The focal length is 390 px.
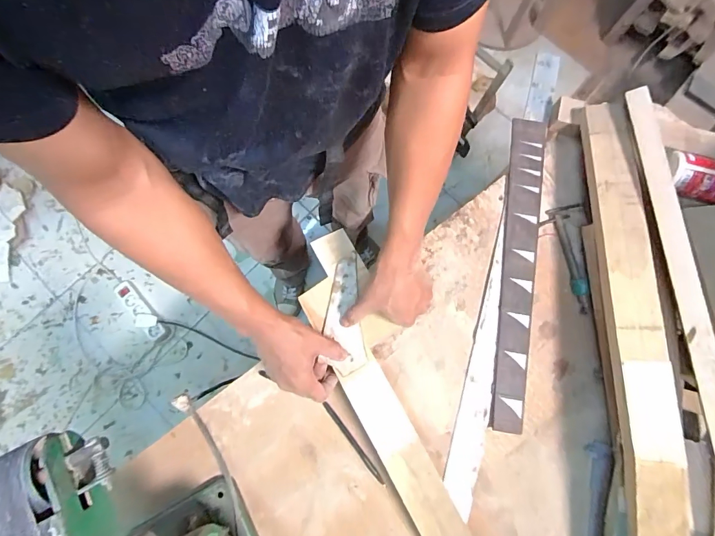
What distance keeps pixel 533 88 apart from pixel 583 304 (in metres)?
0.392

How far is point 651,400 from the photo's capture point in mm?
502

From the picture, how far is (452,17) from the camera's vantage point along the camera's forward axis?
282 mm

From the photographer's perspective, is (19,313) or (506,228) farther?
(19,313)

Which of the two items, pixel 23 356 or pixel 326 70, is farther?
pixel 23 356

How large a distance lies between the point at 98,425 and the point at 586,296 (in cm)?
134.0

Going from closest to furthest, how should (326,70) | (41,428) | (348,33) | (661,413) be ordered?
1. (348,33)
2. (326,70)
3. (661,413)
4. (41,428)

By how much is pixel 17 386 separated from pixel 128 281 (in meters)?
0.428

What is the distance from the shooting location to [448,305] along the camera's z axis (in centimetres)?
62.1

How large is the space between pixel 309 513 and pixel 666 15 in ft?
5.398

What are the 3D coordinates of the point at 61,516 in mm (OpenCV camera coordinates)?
(-232, 194, 314)

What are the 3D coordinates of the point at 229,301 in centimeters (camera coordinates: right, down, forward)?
(-14.3, 3.6, 43.1)

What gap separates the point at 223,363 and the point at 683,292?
1.165 metres

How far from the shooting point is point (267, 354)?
49.0 centimetres

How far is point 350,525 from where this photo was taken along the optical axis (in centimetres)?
56.2

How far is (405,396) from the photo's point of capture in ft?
1.951

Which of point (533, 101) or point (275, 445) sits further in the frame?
point (533, 101)

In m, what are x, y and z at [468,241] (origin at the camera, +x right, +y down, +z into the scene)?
(0.182, -0.046, 0.632)

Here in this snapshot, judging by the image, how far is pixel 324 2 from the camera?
0.706ft

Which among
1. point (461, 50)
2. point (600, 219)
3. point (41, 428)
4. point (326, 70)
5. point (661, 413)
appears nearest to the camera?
point (326, 70)

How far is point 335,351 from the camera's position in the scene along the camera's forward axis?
0.522m

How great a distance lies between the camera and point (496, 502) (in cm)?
57.3

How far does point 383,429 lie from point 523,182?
0.454m
